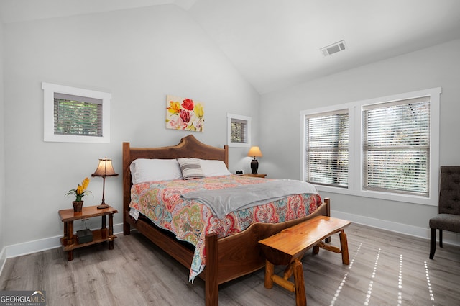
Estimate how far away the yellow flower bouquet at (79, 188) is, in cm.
270.7
